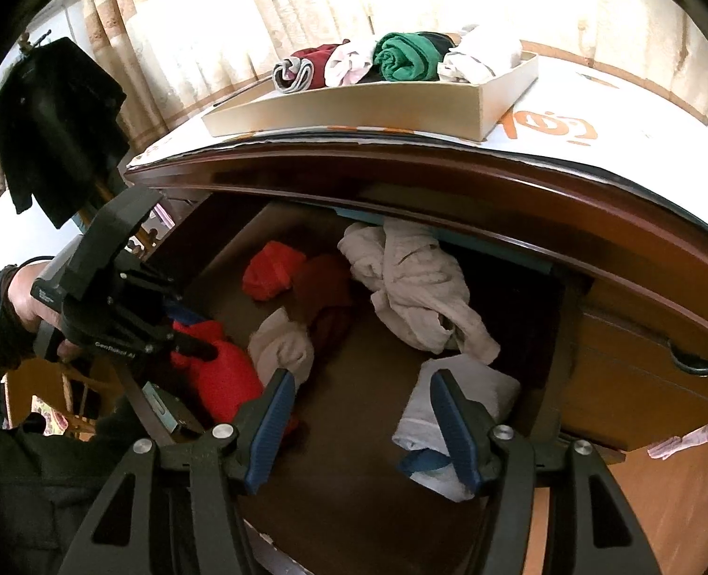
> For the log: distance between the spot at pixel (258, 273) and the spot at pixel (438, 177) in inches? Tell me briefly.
Somewhere around 8.5 inches.
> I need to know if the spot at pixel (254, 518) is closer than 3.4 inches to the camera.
no
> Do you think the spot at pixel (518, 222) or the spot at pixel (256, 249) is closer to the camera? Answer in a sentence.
Pretty sure it's the spot at pixel (518, 222).
